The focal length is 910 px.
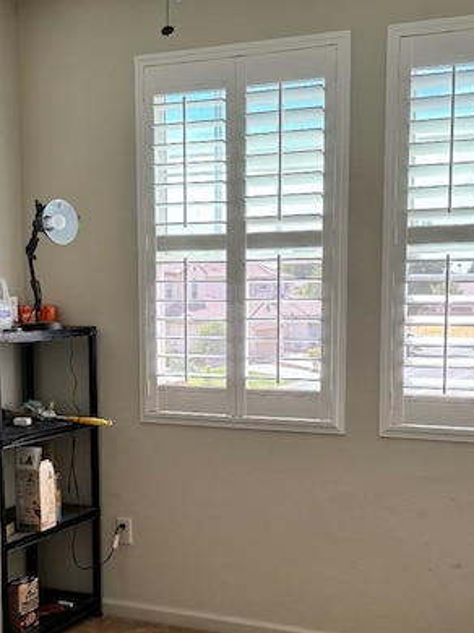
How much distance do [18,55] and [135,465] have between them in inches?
75.0

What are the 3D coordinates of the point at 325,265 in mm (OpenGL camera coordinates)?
(345, 195, -3611)

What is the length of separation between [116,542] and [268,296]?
1.32m

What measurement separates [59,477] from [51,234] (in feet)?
3.68

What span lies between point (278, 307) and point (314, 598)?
1.20 meters

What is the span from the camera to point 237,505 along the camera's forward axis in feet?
12.5

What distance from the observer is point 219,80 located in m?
3.80

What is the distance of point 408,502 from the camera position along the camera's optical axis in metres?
3.53

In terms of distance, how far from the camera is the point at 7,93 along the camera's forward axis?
412 centimetres

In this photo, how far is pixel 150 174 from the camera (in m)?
3.94

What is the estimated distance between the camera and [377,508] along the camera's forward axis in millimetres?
3578

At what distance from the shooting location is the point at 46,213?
12.6ft

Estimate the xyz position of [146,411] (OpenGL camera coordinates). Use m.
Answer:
(-0.39, -0.42, -3.96)

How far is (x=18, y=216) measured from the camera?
418 cm

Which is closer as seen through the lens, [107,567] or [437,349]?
[437,349]

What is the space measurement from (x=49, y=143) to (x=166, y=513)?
1.72 m

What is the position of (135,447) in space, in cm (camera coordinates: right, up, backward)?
(-45, -58, -399)

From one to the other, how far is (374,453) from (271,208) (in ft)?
3.45

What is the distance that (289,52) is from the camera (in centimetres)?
368
